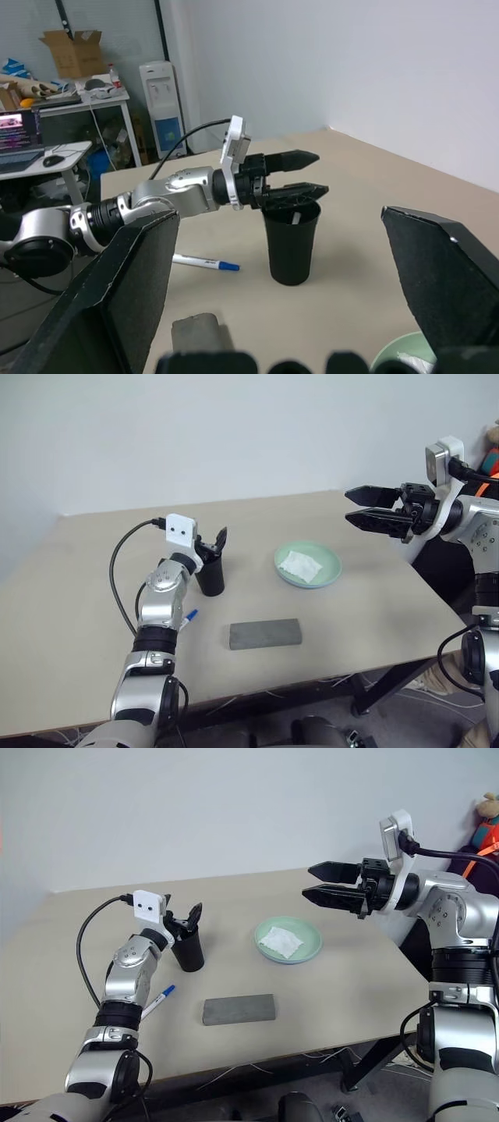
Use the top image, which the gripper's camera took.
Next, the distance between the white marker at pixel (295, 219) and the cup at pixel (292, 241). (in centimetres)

around 3.1 centimetres

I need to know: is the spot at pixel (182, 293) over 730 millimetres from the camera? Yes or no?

no

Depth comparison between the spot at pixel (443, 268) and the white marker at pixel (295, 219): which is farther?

the white marker at pixel (295, 219)

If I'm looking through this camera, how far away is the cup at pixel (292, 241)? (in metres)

around 0.389 metres

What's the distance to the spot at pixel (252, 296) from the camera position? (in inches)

around 16.6 inches

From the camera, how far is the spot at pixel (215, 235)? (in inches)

around 21.6 inches

